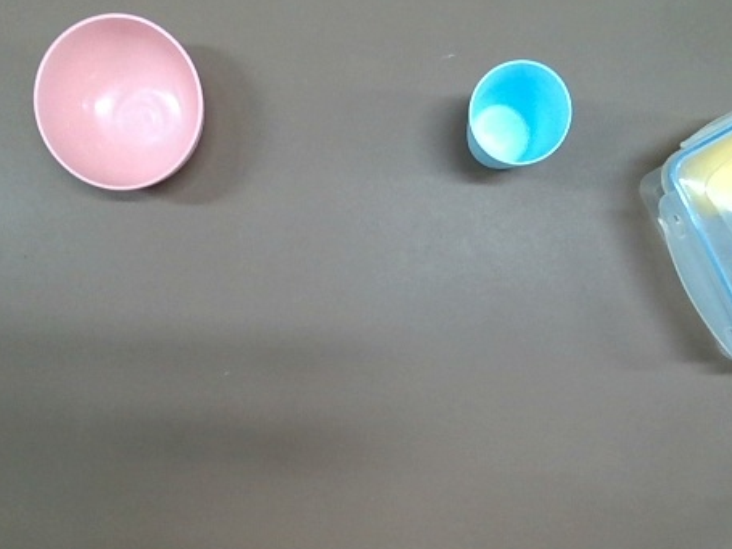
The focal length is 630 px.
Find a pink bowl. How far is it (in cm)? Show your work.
Position in the image: (119, 95)
Edge pixels: (119, 15), (119, 189)
Apparent size = 189 - 15 = 174 px
Actual size ≈ 13.4 cm
Depth = focal length × actual size / apparent size = 630 × 13.4 / 174 = 48.5 cm
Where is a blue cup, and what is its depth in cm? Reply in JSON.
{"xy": [520, 108], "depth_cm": 52.3}
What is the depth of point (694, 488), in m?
0.572
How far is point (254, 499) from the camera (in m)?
0.576
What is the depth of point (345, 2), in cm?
52.7
